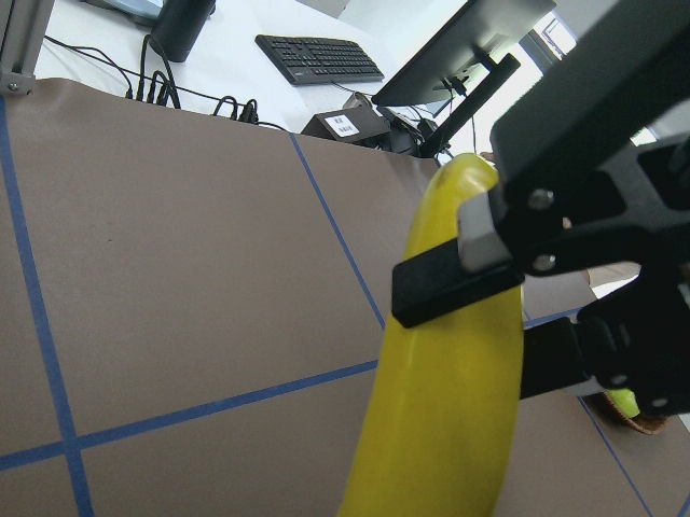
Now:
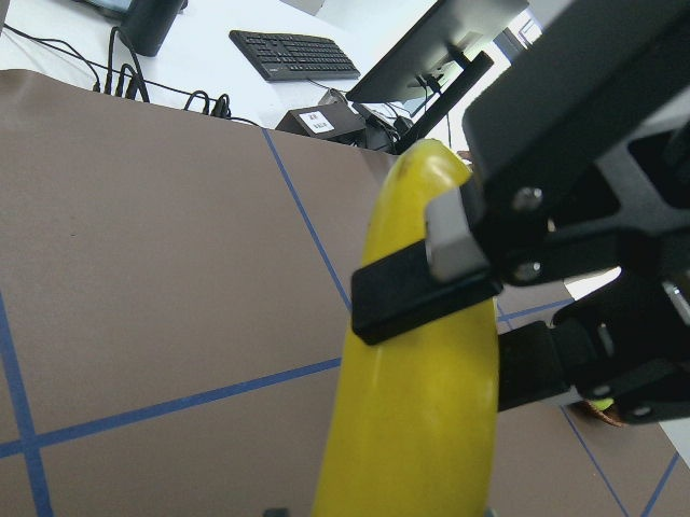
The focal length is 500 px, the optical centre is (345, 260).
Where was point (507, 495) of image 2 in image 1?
[535, 503]
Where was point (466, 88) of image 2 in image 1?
[491, 91]
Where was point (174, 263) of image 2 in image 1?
[206, 268]
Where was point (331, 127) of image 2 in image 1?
[356, 130]
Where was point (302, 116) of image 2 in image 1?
[327, 120]
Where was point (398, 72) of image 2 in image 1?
[423, 75]
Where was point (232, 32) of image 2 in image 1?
[258, 37]
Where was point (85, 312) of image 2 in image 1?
[122, 316]
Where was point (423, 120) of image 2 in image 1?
[448, 122]
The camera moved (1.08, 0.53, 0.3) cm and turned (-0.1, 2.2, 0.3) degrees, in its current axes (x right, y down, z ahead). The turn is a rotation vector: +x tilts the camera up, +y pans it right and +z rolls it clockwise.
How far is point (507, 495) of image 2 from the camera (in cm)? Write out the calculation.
In image 1: (535, 503)
Lens distortion: small
Without the rotation = (535, 503) rotated by (0.1, -2.2, -0.3) degrees = (514, 498)
Parallax in x = 514 - 507 = 7 px, too small to triangulate
Depth ≈ 66.0 cm
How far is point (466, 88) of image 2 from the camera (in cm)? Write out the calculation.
In image 1: (491, 91)
Lens distortion: small
Without the rotation = (491, 91) rotated by (0.1, -2.2, -0.3) degrees = (470, 91)
Parallax in x = 470 - 466 = 4 px, too small to triangulate
Depth ≈ 112.8 cm
